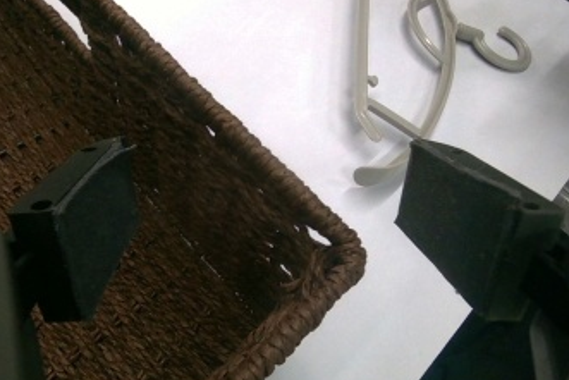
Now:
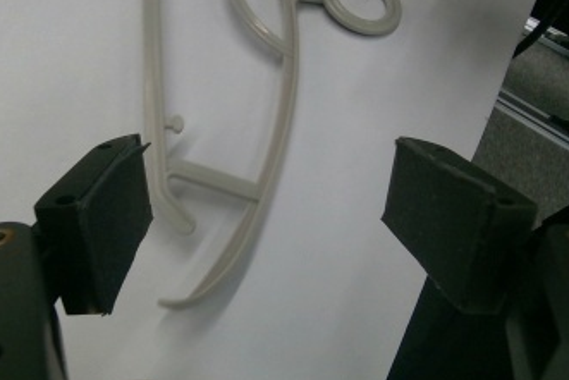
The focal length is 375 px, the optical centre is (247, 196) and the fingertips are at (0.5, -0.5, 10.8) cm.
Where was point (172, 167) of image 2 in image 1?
[370, 102]
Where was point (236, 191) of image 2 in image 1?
[408, 128]
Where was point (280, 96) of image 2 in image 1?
[436, 88]
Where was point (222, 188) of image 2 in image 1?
[401, 121]
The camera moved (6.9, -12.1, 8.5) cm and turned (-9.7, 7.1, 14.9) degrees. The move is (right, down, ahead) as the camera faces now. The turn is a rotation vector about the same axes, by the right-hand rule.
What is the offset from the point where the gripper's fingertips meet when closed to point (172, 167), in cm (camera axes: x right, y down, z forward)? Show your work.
Match in image 1: (370, 102)
Lens distortion: small
With the camera's turn undone = (370, 102) rotated by (9.7, -7.1, -14.9) degrees = (290, 11)
Parallax in y = 11 - 167 = -156 px
Pixels from centre = 11 - 196 = -185 px
Depth = (focal length * move down - pixels from centre * move ahead) / parallax = (375 * (-12.1) - (-185) * 8.5) / (-156) = (-4537.5 - (-1572.5)) / (-156) = -2965 / (-156) = 19.0 cm
Right of the camera = (x - centre x) * depth / focal length = (172 - 247) * 19.0 / 375 = -3.8 cm
Down from the camera = (y - centre y) * depth / focal length = (167 - 196) * 19.0 / 375 = -1.5 cm
From the fingertips = (right, down, depth) - fingertips = (-3.8, -1.5, 19.0) - (0.5, -0.5, 10.8) = (-4.3, -1.0, 8.2) cm
Between the fingers? no
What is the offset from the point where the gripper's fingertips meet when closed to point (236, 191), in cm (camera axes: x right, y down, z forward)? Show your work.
Match in image 1: (408, 128)
Lens distortion: small
With the camera's turn undone = (408, 128) rotated by (9.7, -7.1, -14.9) degrees = (332, 30)
Parallax in y = 30 - 191 = -161 px
Pixels from centre = 30 - 196 = -166 px
Depth = (focal length * move down - pixels from centre * move ahead) / parallax = (375 * (-12.1) - (-166) * 8.5) / (-161) = (-4537.5 - (-1411)) / (-161) = -3126.5 / (-161) = 19.4 cm
Right of the camera = (x - centre x) * depth / focal length = (236 - 247) * 19.4 / 375 = -0.6 cm
Down from the camera = (y - centre y) * depth / focal length = (191 - 196) * 19.4 / 375 = -0.3 cm
From the fingertips = (right, down, depth) - fingertips = (-0.6, -0.3, 19.4) - (0.5, -0.5, 10.8) = (-1.1, 0.2, 8.6) cm
Between the fingers? no
